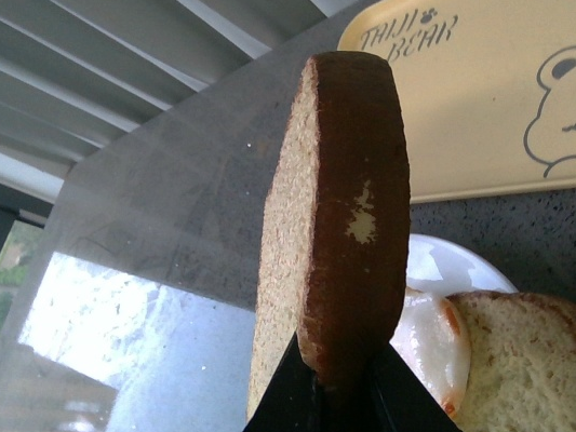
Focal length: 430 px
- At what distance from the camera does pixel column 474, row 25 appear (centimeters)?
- 33.8 cm
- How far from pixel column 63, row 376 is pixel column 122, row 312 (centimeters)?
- 17.3 cm
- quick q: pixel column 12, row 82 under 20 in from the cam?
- nope
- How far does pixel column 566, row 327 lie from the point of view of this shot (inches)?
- 6.2 in
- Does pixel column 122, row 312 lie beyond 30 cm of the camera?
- yep
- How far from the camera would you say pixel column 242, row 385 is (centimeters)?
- 36.9 cm
